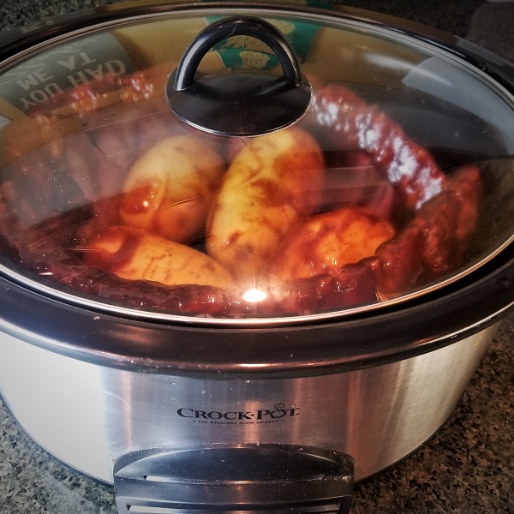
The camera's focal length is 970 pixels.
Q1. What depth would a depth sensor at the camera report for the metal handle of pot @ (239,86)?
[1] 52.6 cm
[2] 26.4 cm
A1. 1

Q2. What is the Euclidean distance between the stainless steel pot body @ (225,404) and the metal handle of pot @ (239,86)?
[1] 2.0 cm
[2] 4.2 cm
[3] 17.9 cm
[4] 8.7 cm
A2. 3

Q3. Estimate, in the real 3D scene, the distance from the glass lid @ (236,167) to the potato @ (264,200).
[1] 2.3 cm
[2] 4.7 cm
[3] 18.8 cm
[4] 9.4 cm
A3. 1

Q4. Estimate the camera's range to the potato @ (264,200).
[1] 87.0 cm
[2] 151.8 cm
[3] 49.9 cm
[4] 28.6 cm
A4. 3

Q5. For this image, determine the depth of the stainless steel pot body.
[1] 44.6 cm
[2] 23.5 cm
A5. 1

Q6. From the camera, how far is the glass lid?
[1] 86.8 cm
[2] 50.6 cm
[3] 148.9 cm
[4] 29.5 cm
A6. 2

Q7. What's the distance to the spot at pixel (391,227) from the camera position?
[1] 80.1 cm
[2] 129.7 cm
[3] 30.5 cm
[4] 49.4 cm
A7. 4

